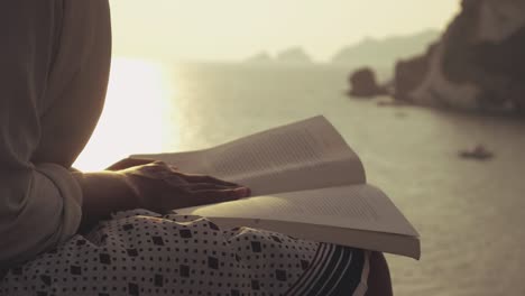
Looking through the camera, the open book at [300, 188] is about 102cm away.
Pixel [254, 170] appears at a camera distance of 104cm.
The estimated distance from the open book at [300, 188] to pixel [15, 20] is 29cm.
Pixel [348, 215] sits 97cm from the camera.
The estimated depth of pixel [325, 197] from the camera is 98cm.
